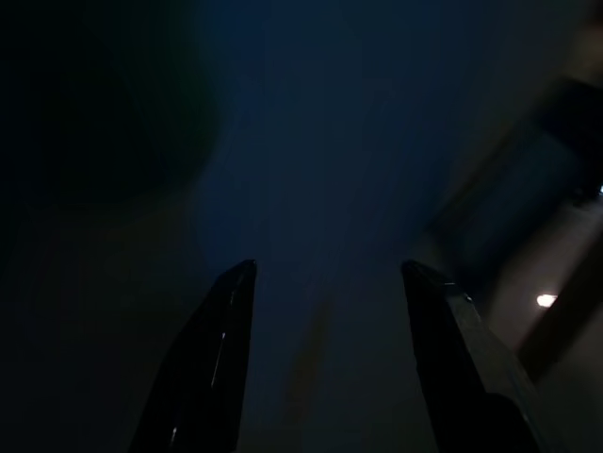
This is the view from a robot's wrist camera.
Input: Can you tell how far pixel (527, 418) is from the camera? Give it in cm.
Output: 6 centimeters
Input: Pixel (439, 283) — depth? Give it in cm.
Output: 9 centimeters
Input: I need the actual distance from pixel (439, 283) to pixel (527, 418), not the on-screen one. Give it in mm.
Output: 34 millimeters
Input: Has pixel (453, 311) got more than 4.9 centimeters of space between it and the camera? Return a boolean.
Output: True
